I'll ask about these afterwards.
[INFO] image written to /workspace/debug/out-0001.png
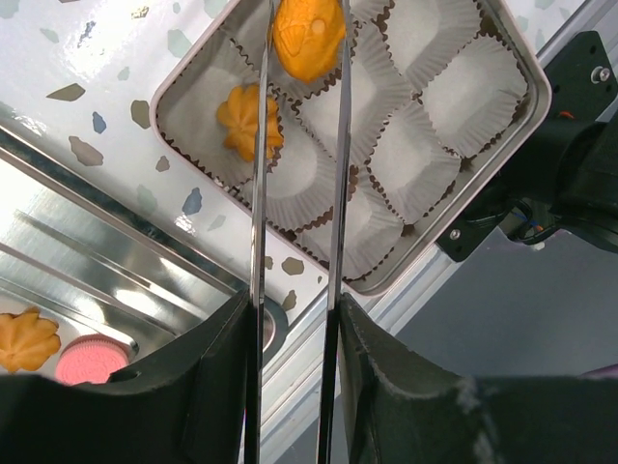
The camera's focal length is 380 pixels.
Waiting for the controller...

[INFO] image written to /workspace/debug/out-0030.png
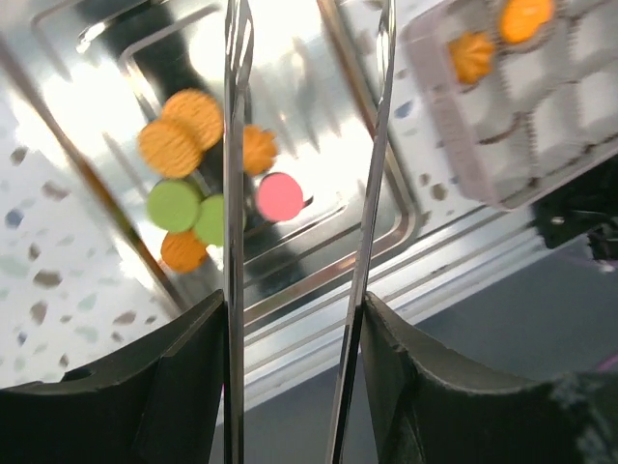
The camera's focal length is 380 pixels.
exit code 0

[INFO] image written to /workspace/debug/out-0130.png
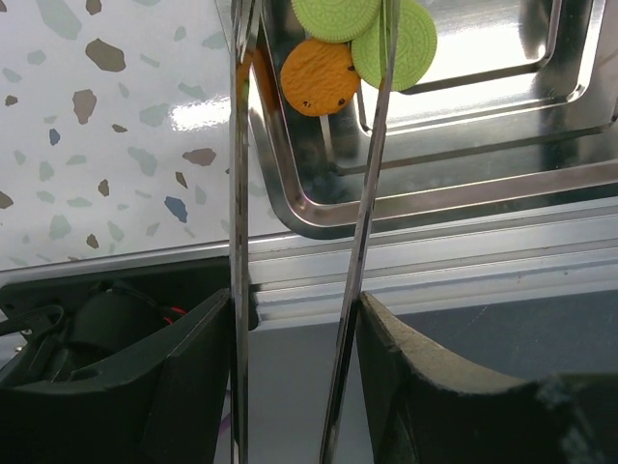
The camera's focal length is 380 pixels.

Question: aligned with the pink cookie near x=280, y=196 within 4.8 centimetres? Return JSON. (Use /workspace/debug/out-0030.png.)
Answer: {"value": false}

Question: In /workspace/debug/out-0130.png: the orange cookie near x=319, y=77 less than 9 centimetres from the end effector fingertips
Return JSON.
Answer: {"value": false}

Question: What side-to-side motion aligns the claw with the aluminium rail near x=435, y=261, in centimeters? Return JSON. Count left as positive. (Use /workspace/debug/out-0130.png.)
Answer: {"left_cm": -9.9}

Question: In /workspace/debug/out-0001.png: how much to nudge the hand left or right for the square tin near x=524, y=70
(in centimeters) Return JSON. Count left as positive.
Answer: {"left_cm": -14.3}

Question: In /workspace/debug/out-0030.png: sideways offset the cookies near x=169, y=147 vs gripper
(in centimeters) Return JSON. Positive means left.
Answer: {"left_cm": 10.4}

